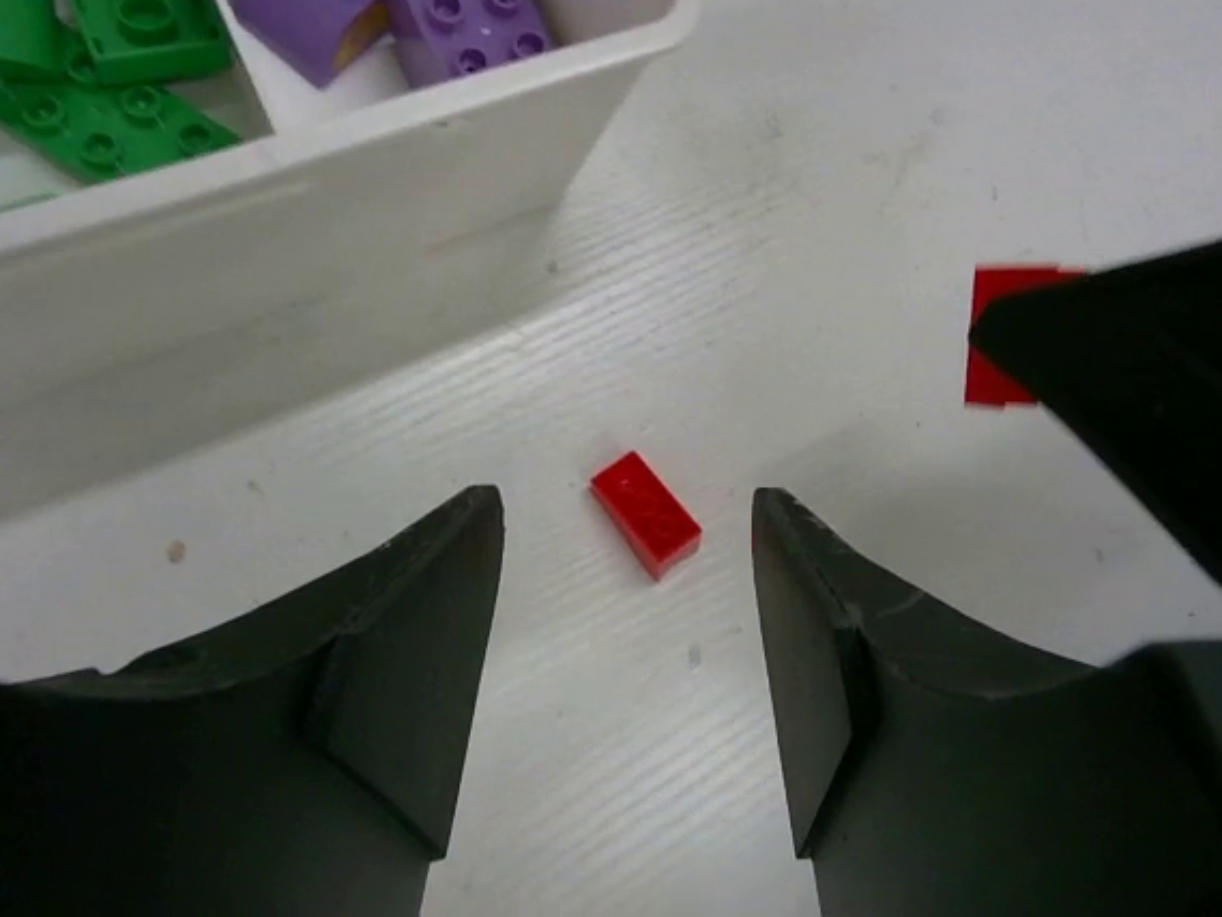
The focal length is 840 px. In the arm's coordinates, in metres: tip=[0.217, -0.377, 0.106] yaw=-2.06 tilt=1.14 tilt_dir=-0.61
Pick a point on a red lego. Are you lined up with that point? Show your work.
Red lego: pixel (653, 520)
Where the gripper would land if it went straight down: (562, 548)
Gap right in the image ~ 0.024 m
Gap up in the image ~ 0.007 m
Image right, in the arm's axes = (cos(yaw), sin(yaw)) = (cos(-2.06), sin(-2.06)) = (-0.470, -0.883)
Image up, in the arm's axes = (-sin(yaw), cos(yaw)) = (0.883, -0.470)
Move = gap right * image right + gap up * image up = 0.024 * (-0.470, -0.883) + 0.007 * (0.883, -0.470) = (-0.005, -0.024) m
Target = tip + move = (0.217, -0.377) + (-0.005, -0.024) = (0.212, -0.401) m
Distance to move = sqrt((-0.005)**2 + (-0.024)**2) = 0.025 m
Lined up (within 0.02 m)? 0.025 >= 0.02, so no
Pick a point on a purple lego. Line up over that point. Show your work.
Purple lego: pixel (462, 16)
Where the gripper would land if it went straight down: (562, 548)
Gap right in the image ~ -0.037 m
Gap up in the image ~ 0.130 m
Image right, in the arm's axes = (cos(yaw), sin(yaw)) = (cos(-2.06), sin(-2.06)) = (-0.470, -0.883)
Image up, in the arm's axes = (-sin(yaw), cos(yaw)) = (0.883, -0.470)
Move = gap right * image right + gap up * image up = -0.037 * (-0.470, -0.883) + 0.130 * (0.883, -0.470) = (0.132, -0.028) m
Target = tip + move = (0.217, -0.377) + (0.132, -0.028) = (0.349, -0.405) m
Distance to move = sqrt(0.132**2 + (-0.028)**2) = 0.135 m
Already lined up (within 0.02 m)? 0.135 >= 0.02, so no
